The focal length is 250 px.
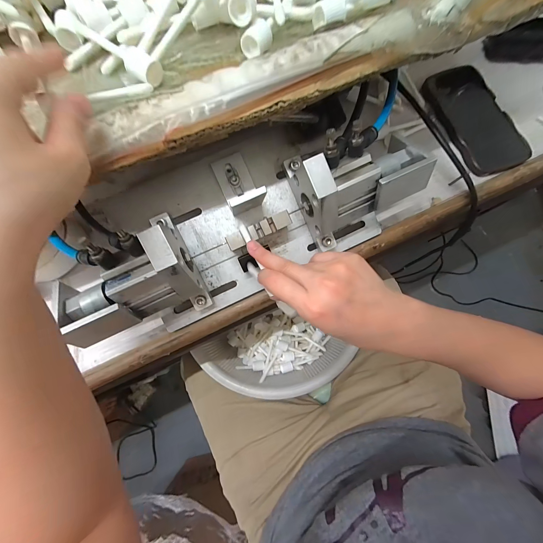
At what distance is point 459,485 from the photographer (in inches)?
7.56

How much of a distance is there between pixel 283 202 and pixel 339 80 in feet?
0.397

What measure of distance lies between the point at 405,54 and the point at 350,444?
423mm

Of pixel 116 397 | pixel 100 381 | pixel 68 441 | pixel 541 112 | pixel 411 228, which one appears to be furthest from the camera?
pixel 116 397

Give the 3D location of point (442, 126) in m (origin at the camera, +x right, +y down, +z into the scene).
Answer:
(0.247, -0.210, 0.361)

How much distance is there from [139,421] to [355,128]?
1.099m

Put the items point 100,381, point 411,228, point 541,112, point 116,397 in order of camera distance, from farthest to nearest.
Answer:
point 116,397, point 541,112, point 411,228, point 100,381

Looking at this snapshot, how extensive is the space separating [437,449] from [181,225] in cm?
41.5

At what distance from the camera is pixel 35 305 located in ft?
0.471

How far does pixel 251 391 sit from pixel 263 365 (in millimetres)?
63

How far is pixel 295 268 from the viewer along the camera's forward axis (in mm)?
218

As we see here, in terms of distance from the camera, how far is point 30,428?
14.9cm

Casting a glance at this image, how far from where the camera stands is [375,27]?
0.631 feet

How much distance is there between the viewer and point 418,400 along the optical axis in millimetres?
374

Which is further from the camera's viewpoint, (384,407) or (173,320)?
(384,407)

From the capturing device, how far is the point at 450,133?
13.90 inches

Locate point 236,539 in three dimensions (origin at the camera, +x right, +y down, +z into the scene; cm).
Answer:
(-6.2, 48.1, 44.7)

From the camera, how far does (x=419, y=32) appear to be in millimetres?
197

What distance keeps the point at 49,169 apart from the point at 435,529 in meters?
0.341

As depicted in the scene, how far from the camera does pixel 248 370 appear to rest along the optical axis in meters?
0.488

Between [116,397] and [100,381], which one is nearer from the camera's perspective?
[100,381]

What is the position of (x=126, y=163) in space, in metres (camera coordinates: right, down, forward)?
(-0.112, -0.084, 0.192)

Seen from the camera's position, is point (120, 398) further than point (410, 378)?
Yes
